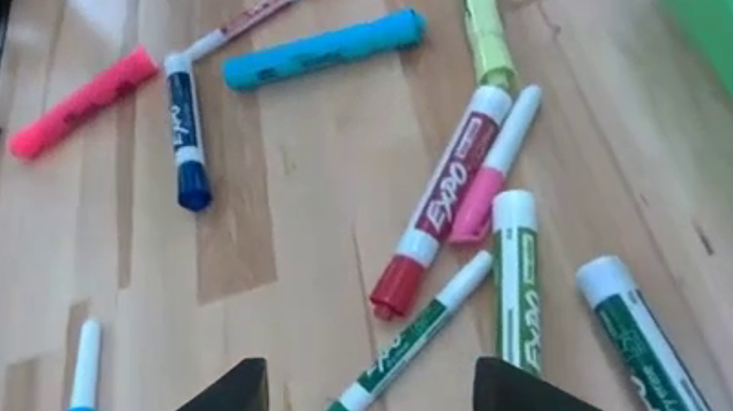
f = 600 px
Sliding the pink-capped marker at x=472, y=216 over to the green marker at x=428, y=324 would move it in the image in this vertical direction: down.
To line up with the gripper, the pink-capped marker at x=472, y=216 should be shifted sideways, as seen in the image, to the left.
Sideways direction for the green marker at x=428, y=324 to reach alignment with the gripper, in image terms: left.
